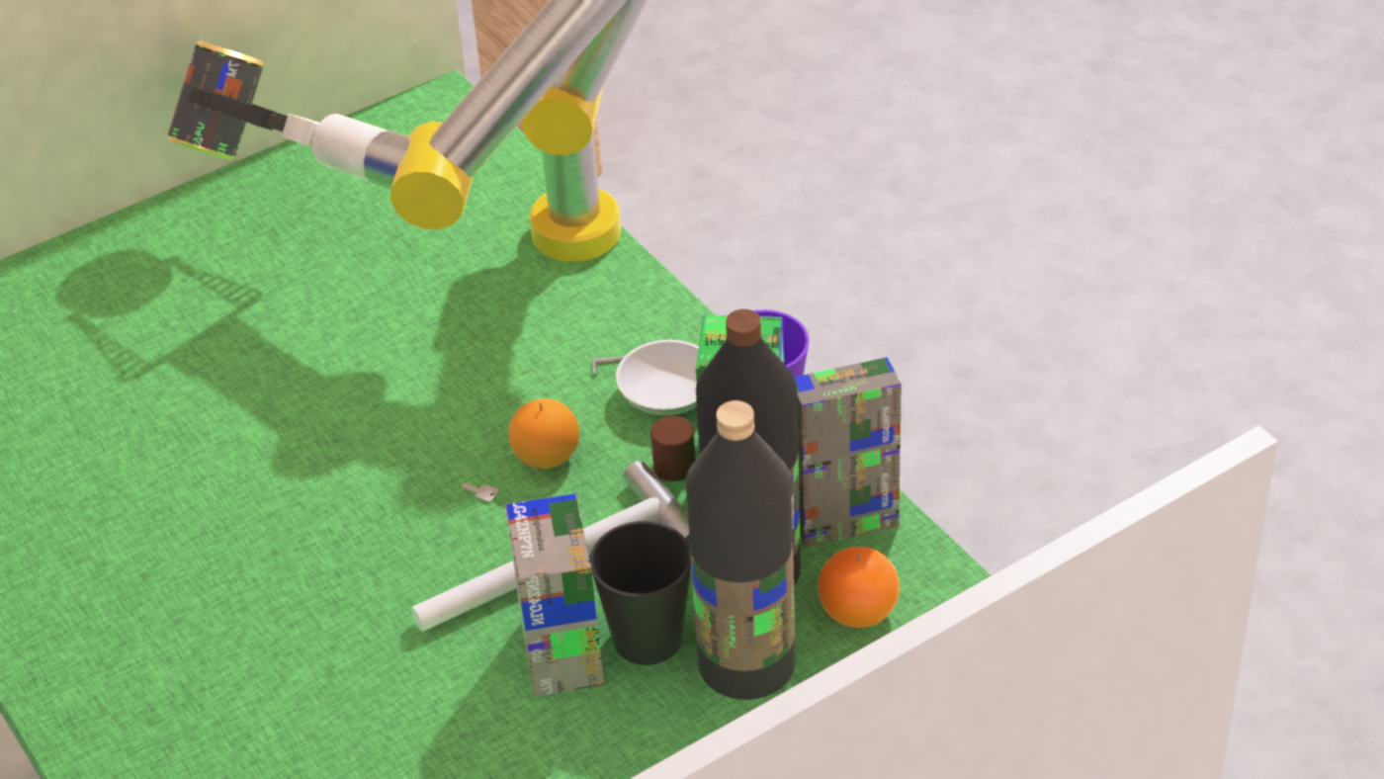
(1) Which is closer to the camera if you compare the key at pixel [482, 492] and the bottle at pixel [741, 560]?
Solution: the bottle
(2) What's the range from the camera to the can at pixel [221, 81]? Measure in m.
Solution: approximately 2.55 m
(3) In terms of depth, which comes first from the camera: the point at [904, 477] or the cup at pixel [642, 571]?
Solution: the cup at pixel [642, 571]
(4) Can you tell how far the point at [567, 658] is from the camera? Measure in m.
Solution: approximately 2.16 m
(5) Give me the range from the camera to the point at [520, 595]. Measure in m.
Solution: approximately 2.10 m
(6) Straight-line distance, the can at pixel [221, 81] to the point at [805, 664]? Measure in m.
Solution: approximately 0.89 m
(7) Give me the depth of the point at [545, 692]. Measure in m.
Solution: approximately 2.19 m
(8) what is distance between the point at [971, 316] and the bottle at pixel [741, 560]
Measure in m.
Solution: approximately 1.71 m
